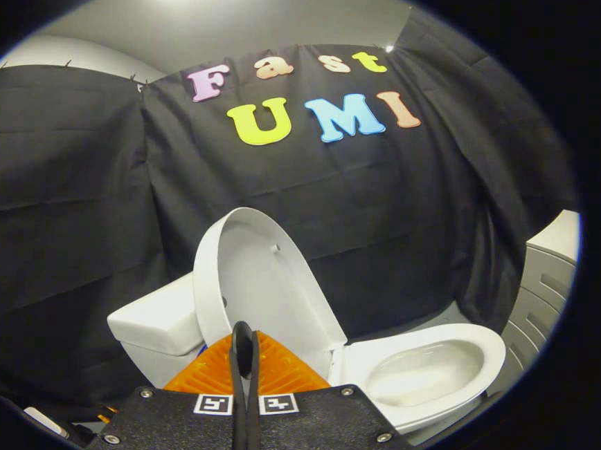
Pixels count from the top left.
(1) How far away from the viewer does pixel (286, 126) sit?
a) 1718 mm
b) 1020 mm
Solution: b) 1020 mm
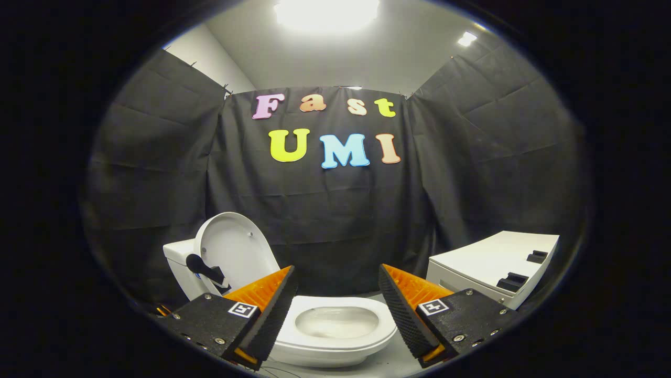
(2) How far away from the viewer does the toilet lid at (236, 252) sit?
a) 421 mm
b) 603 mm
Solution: a) 421 mm
